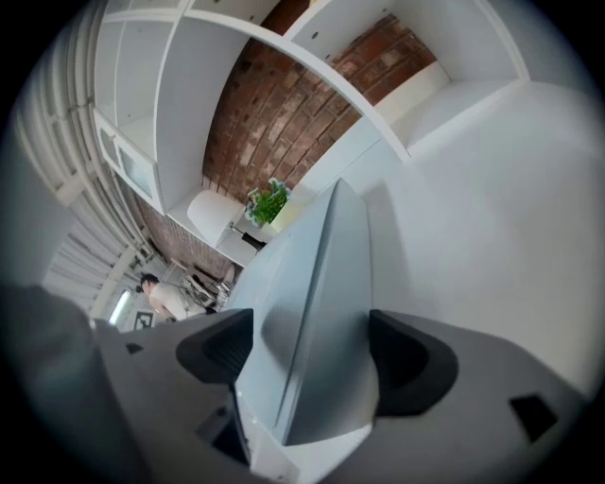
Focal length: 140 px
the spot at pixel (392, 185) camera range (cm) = 17.8
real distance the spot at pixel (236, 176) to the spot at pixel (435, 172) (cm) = 76.1
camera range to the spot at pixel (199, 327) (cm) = 4.9
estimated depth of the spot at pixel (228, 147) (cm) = 52.2
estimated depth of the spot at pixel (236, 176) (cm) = 63.2
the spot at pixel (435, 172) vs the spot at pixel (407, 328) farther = spot at pixel (435, 172)
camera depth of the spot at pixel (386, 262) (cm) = 12.5
